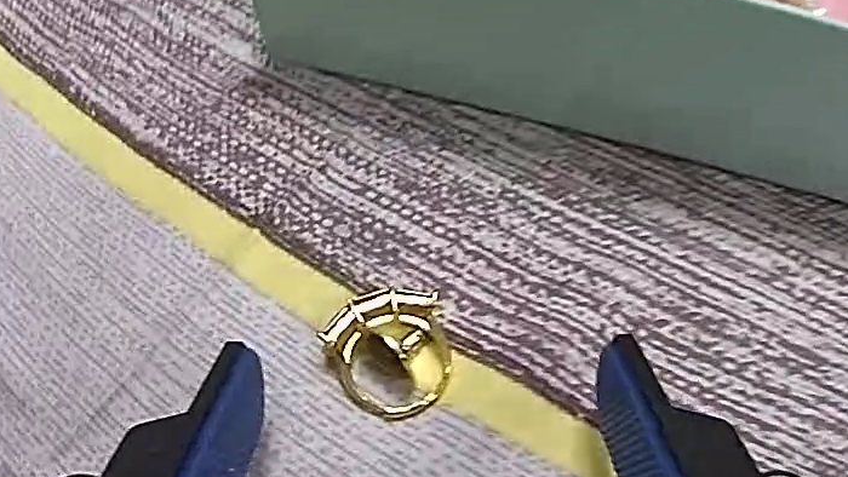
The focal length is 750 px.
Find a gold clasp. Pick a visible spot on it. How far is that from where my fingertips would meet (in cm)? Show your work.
Where the fingertips would meet: at (440, 366), depth ≈ 12.9 cm
Gold clasp: at (384, 320), depth ≈ 14.1 cm
Ahead = object depth − fingertip depth = 14.1 − 12.9 = 1.2 cm
Right of the fingertips ≈ -1.1 cm
Down from the fingertips ≈ -0.6 cm
Total distance = √(ahead² + right² + down²) = √(1.2² + (-1.1)² + (-0.6)²) = 1.7 cm
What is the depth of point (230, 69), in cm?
19.2
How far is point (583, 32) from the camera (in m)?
0.148
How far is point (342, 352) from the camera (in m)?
0.137
